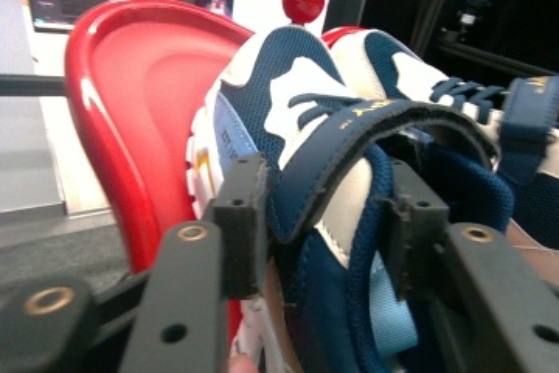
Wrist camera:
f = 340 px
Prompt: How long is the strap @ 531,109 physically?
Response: 0.056 m

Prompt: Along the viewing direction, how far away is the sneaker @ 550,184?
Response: 0.167 m

